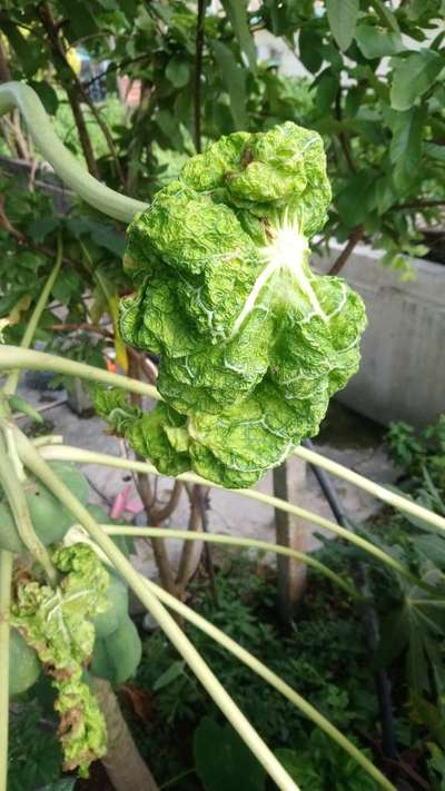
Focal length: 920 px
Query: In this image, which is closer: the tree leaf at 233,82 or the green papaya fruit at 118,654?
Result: the green papaya fruit
